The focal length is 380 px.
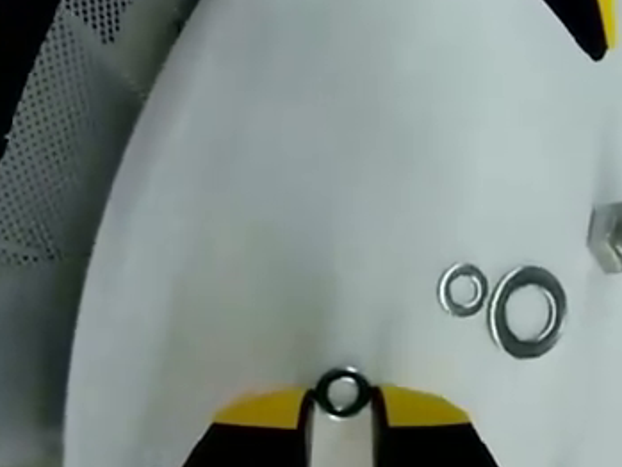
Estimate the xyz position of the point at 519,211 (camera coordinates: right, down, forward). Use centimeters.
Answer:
(8.1, -0.8, 13.1)

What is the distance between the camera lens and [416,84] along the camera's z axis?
14.1 cm

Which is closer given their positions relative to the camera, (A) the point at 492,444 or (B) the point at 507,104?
(A) the point at 492,444

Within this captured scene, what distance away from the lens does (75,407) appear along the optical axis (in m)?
0.12

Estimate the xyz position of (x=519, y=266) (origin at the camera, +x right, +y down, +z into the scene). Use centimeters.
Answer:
(7.8, 1.3, 12.7)

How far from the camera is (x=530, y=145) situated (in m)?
0.14

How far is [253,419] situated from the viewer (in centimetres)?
8.5

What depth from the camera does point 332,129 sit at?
0.14 metres

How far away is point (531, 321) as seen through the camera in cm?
12.3

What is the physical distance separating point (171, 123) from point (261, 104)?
0.04 metres

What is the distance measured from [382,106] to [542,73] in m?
0.08

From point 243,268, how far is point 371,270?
4.5cm

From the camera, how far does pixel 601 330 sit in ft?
0.40

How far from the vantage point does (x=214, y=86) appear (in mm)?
144

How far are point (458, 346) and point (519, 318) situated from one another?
2.6 centimetres

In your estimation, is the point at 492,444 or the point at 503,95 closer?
the point at 492,444

